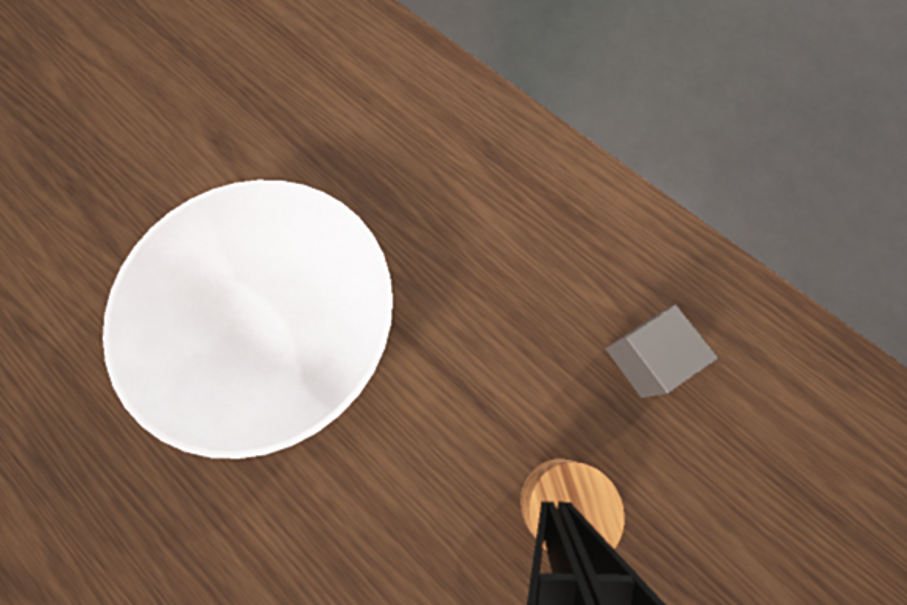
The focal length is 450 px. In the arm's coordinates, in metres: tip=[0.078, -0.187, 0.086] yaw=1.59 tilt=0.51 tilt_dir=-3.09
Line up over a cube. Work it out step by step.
Cube: at (661, 353)
Going straight down, the gripper lands at: (496, 470)
Gap right in the image ≈ 0.083 m
Gap up in the image ≈ 0.062 m
Image right, in the arm's axes = (cos(yaw), sin(yaw)) = (cos(1.59), sin(1.59)) = (-0.019, 1.000)
Image up, in the arm's axes = (-sin(yaw), cos(yaw)) = (-1.000, -0.019)
Move = gap right × image right + gap up × image up = 0.083 × (-0.019, 1.000) + 0.062 × (-1.000, -0.019) = (-0.064, 0.082) m
New position = tip + move = (0.078, -0.187) + (-0.064, 0.082) = (0.014, -0.105) m
Distance to move = √((-0.064)² + 0.082²) = 0.104 m
Lined up before moving (within 0.02 m)? 0.104 ≥ 0.02, so no
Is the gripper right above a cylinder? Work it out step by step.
Cylinder: at (575, 490)
Going straight down, the gripper lands at: (496, 470)
Gap right in the image ≈ 0.037 m
Gap up in the image ≈ -0.006 m
Image right, in the arm's axes = (cos(yaw), sin(yaw)) = (cos(1.59), sin(1.59)) = (-0.019, 1.000)
Image up, in the arm's axes = (-sin(yaw), cos(yaw)) = (-1.000, -0.019)
Move = gap right × image right + gap up × image up = 0.037 × (-0.019, 1.000) + (-0.006) × (-1.000, -0.019) = (0.005, 0.037) m
New position = tip + move = (0.078, -0.187) + (0.005, 0.037) = (0.083, -0.150) m
Distance to move = √(0.005² + 0.037²) = 0.037 m
Lined up (within 0.02 m)? 0.037 ≥ 0.02, so no
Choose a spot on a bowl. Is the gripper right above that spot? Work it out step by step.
Bowl: at (247, 318)
Going straight down, the gripper lands at: (496, 470)
Gap right in the image ≈ -0.149 m
Gap up in the image ≈ 0.082 m
Image right, in the arm's axes = (cos(yaw), sin(yaw)) = (cos(1.59), sin(1.59)) = (-0.019, 1.000)
Image up, in the arm's axes = (-sin(yaw), cos(yaw)) = (-1.000, -0.019)
Move = gap right × image right + gap up × image up = -0.149 × (-0.019, 1.000) + 0.082 × (-1.000, -0.019) = (-0.079, -0.151) m
New position = tip + move = (0.078, -0.187) + (-0.079, -0.151) = (-0.001, -0.338) m
Distance to move = √((-0.079)² + (-0.151)²) = 0.170 m
Lined up (within 0.02 m)? 0.170 ≥ 0.02, so no
